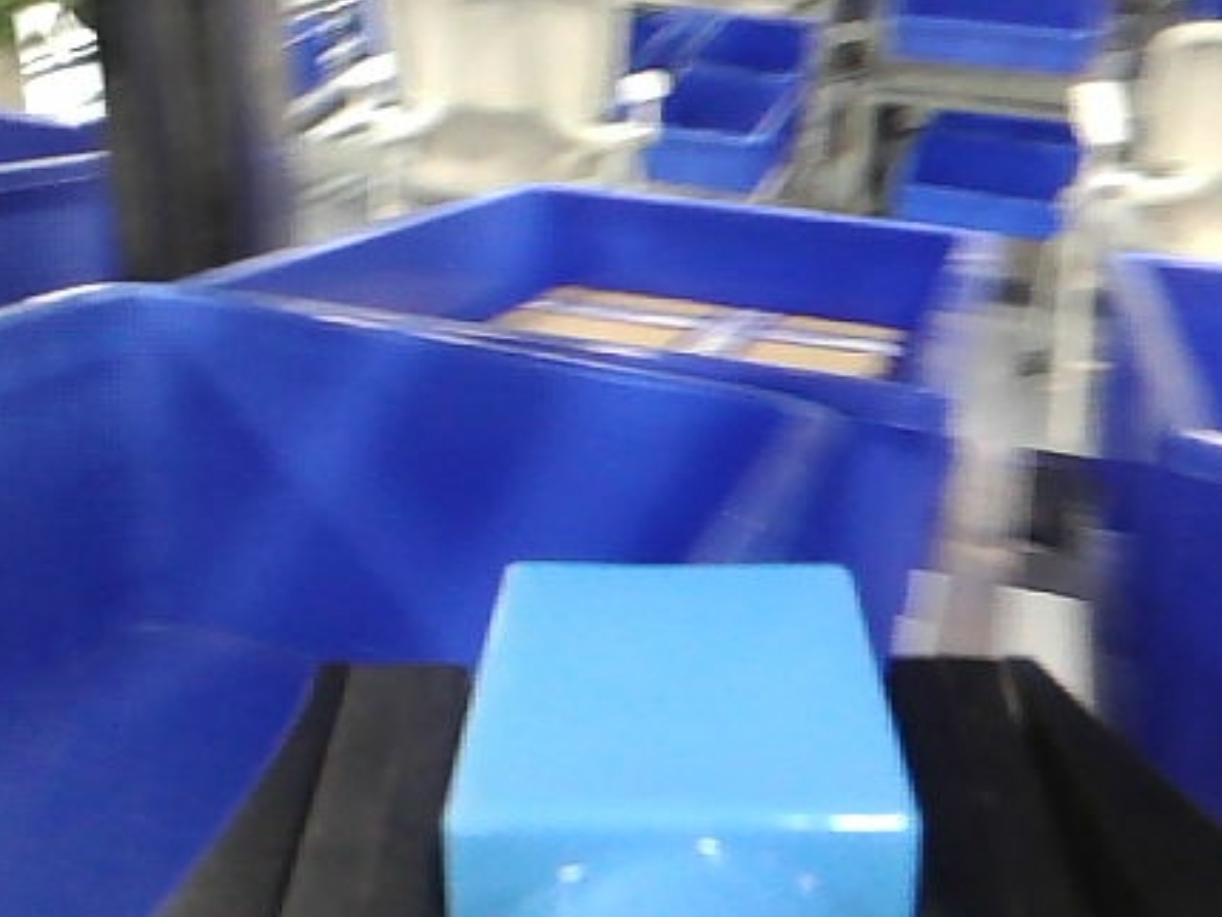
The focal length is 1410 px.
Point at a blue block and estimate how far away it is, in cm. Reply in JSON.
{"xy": [685, 827], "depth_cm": 8.4}
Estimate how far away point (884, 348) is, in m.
0.94
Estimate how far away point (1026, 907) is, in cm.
8.2
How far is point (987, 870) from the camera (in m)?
0.09
